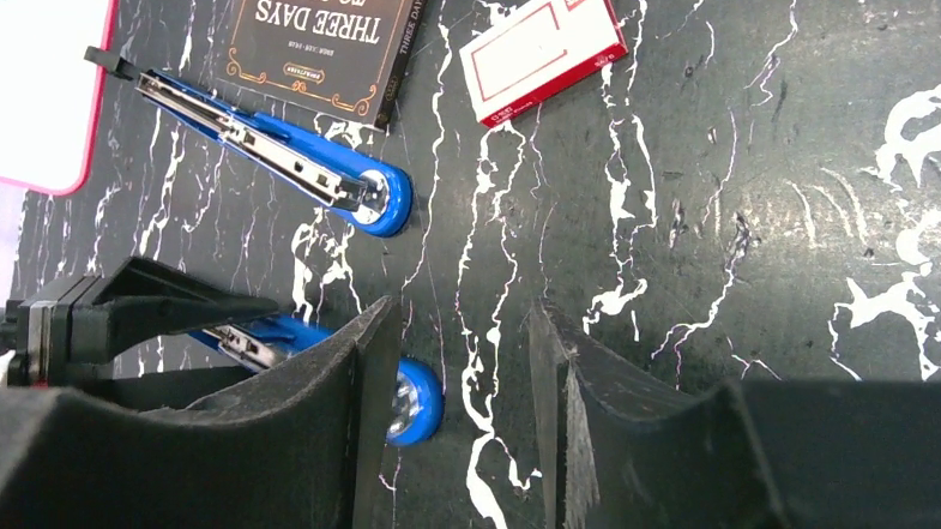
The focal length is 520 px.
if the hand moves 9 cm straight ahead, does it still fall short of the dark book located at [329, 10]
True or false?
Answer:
True
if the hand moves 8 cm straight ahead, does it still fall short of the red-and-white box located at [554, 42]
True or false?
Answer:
True
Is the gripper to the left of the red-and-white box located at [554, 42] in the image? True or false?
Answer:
True
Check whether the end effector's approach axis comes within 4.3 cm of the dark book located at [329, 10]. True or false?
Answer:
False
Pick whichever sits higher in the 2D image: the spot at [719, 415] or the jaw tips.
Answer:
The jaw tips
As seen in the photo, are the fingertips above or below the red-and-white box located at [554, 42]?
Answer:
Below
